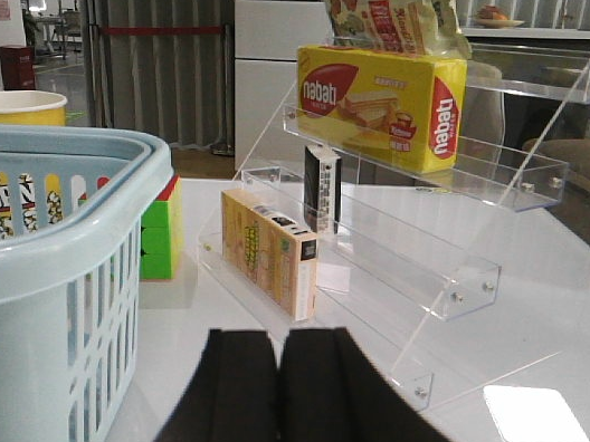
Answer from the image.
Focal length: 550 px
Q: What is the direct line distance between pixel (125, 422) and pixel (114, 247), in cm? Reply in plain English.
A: Pixel (125, 422) and pixel (114, 247) sit about 18.8 centimetres from each other.
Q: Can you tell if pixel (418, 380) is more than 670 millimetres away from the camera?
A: no
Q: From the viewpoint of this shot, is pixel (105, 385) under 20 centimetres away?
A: no
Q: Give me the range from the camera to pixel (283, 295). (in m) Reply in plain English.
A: Seen from the camera, pixel (283, 295) lies at a depth of 0.508 metres.
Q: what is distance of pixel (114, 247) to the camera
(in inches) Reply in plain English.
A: The camera sees pixel (114, 247) at a depth of 9.7 inches.
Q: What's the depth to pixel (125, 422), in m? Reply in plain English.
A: The range from the camera to pixel (125, 422) is 0.379 metres.
